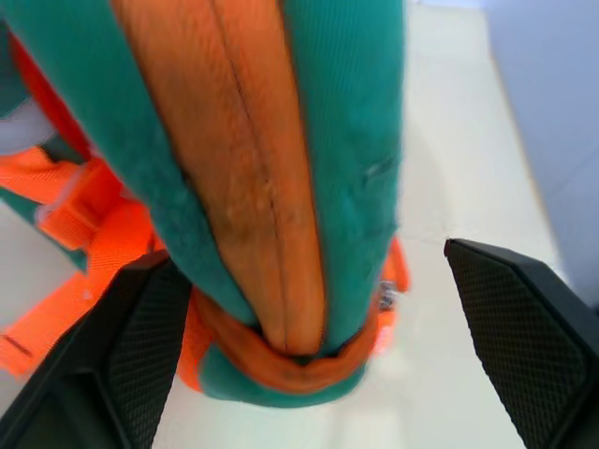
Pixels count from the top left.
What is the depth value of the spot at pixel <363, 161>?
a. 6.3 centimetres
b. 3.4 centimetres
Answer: a
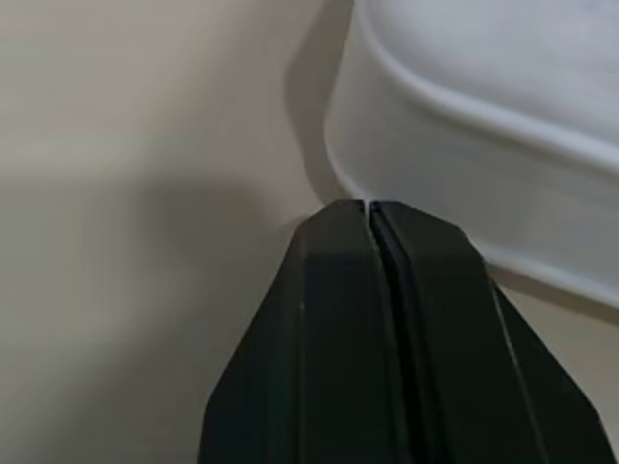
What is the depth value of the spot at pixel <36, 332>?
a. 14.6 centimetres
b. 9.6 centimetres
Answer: b
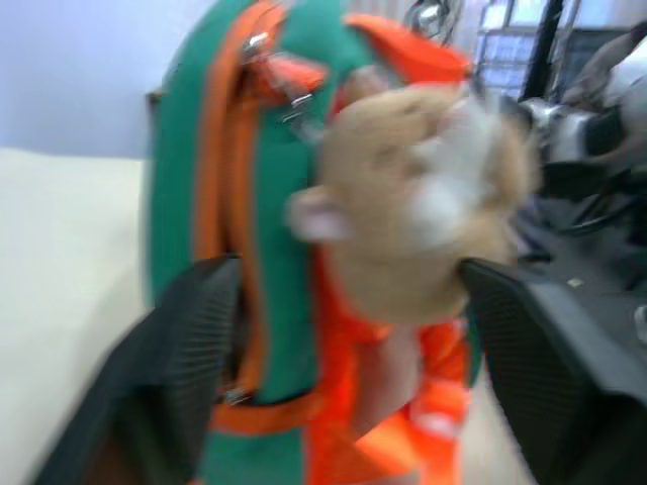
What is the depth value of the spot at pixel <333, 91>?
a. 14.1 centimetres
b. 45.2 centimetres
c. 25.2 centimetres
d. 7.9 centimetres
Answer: a
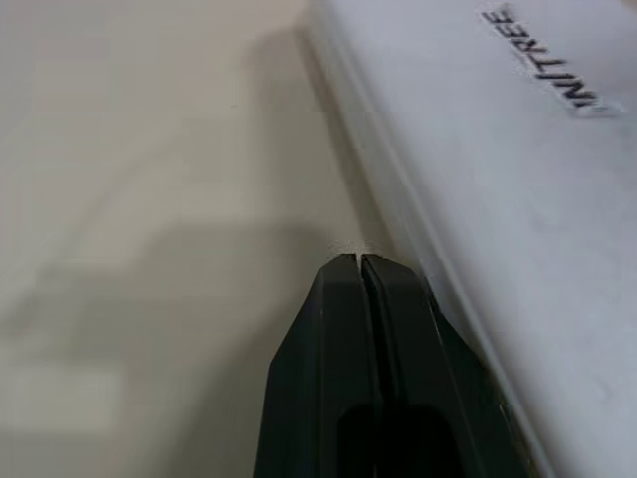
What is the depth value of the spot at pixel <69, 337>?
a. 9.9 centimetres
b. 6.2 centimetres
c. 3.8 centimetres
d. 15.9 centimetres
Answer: a
